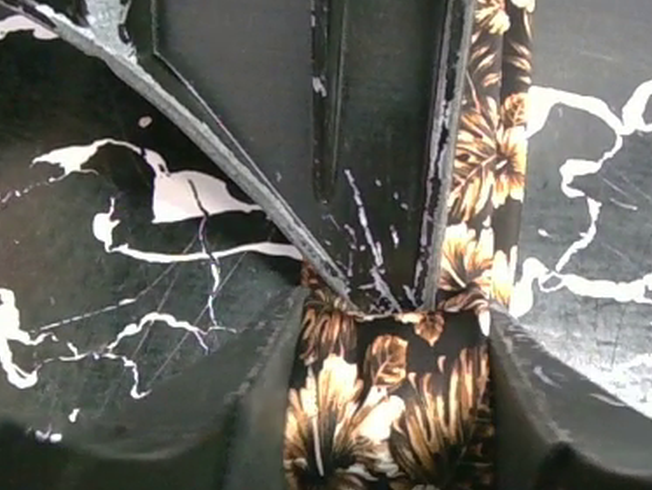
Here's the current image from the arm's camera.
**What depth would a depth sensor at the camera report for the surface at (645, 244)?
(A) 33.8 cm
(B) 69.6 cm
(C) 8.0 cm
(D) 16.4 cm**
D

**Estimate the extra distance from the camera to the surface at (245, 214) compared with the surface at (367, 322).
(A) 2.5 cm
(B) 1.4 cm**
A

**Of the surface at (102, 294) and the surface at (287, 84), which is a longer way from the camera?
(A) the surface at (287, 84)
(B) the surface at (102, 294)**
B

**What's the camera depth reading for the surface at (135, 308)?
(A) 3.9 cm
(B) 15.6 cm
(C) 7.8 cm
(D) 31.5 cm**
B

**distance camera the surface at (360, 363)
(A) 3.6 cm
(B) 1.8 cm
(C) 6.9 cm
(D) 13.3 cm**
D

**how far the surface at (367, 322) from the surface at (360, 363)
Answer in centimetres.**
1.0 cm

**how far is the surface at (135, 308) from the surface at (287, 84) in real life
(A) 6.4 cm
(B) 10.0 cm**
A

